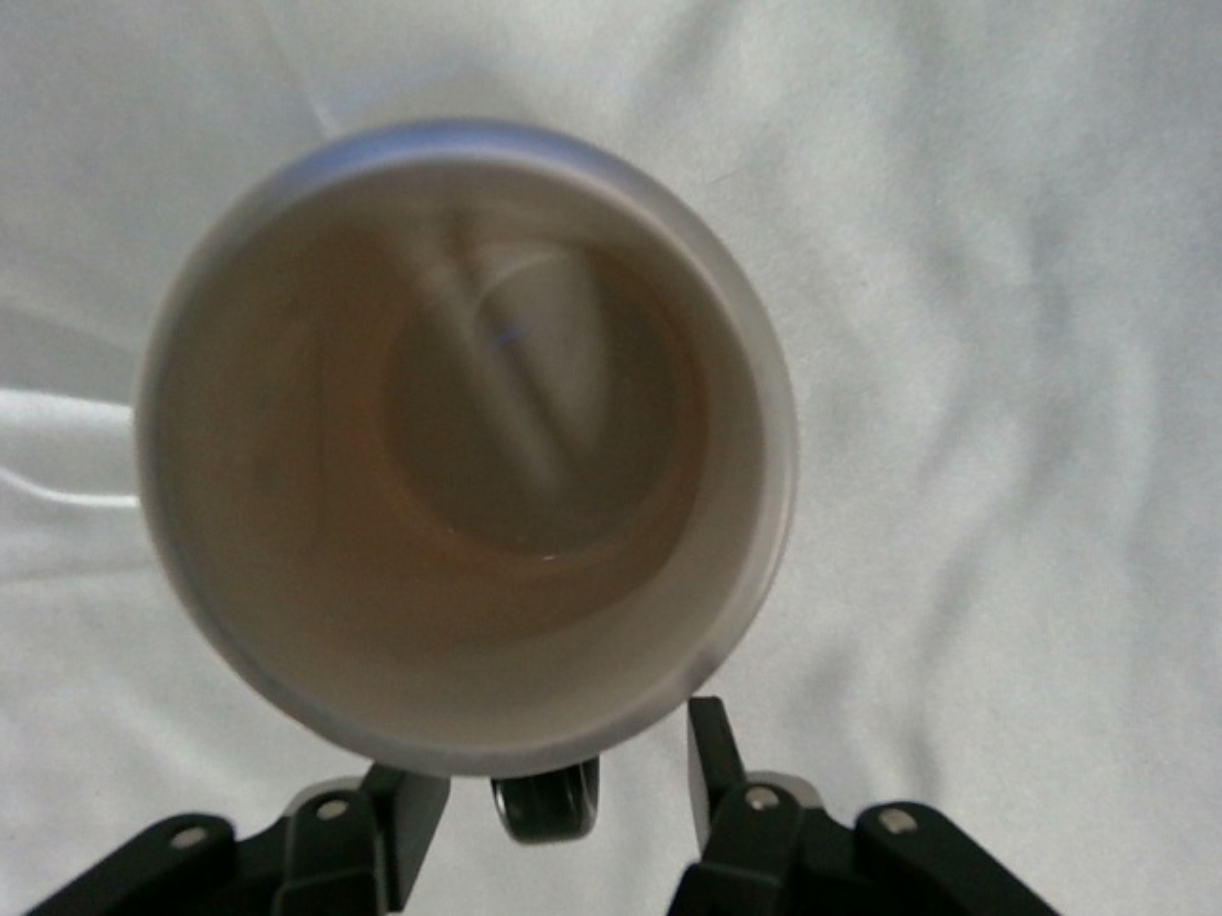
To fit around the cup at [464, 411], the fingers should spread 10cm.
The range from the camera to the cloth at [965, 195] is 18cm.
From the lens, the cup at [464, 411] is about 18cm away.
